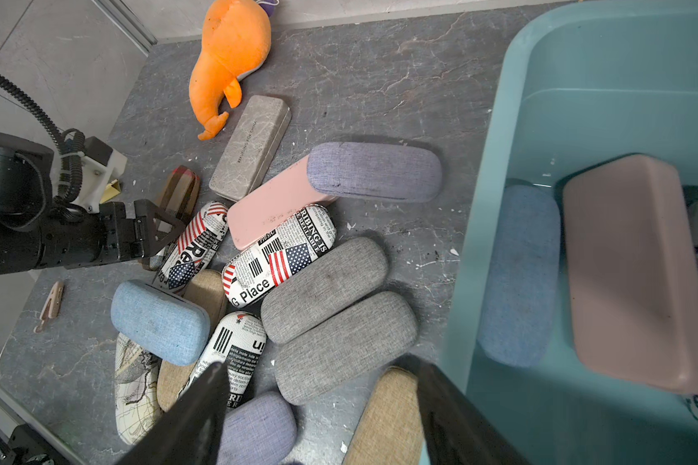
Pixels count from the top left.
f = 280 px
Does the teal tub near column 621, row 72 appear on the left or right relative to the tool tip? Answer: right
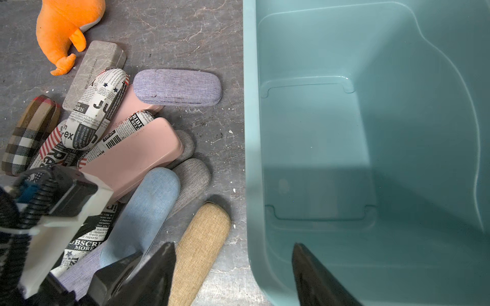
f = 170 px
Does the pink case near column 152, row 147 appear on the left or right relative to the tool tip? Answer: left
